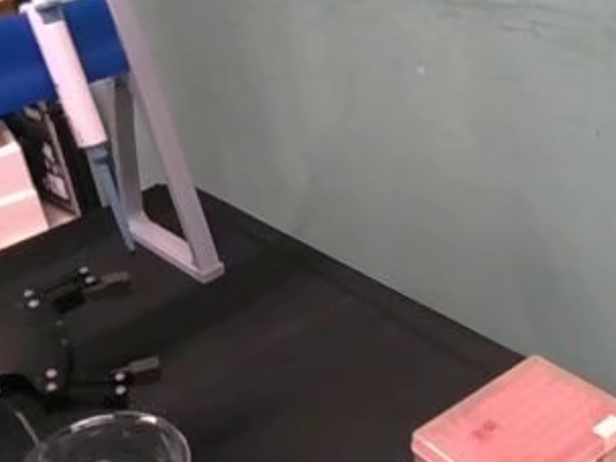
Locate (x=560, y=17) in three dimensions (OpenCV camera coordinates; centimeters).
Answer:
(24.9, -21.1, 81.1)

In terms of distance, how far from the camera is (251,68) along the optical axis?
1.298 meters

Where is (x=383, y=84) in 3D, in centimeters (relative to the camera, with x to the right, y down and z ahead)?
(9.7, -18.9, 106.0)

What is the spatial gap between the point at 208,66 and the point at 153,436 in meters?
1.053

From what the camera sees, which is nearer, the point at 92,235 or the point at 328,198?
the point at 92,235

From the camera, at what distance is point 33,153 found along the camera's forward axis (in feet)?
6.279

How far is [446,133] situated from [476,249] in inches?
6.19

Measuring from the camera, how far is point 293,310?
2.365ft

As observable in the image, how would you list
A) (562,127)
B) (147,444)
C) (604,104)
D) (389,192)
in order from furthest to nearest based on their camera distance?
(389,192) > (562,127) > (604,104) > (147,444)

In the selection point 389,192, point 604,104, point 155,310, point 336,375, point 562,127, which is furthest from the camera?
point 389,192

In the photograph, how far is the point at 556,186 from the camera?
2.950ft

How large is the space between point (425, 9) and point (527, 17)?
0.144m

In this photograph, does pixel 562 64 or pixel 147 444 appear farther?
pixel 562 64

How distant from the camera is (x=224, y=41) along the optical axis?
4.361ft

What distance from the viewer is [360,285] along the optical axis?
0.742 meters

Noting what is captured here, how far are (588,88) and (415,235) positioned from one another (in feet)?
1.227

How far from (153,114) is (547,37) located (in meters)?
0.408

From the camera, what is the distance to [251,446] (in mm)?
575

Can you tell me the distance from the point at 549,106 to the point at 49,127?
49.35 inches

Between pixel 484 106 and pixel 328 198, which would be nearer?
pixel 484 106

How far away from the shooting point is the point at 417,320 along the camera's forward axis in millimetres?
686

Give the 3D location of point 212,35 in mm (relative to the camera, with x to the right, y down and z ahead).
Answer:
(-159, -322, 1349)

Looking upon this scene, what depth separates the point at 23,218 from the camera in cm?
189.1
